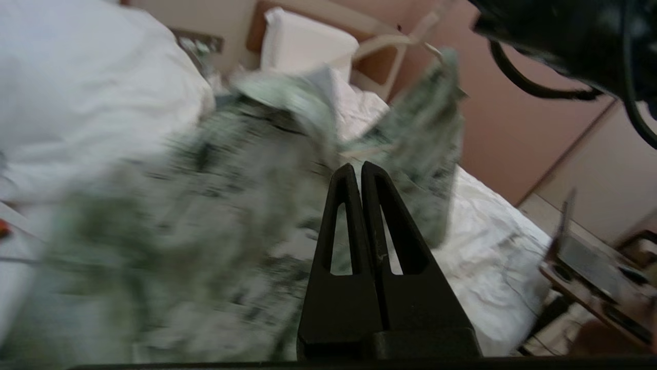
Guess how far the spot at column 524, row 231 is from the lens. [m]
1.62 m

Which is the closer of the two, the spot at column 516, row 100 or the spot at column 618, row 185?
The spot at column 516, row 100

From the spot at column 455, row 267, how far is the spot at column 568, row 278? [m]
0.38 m

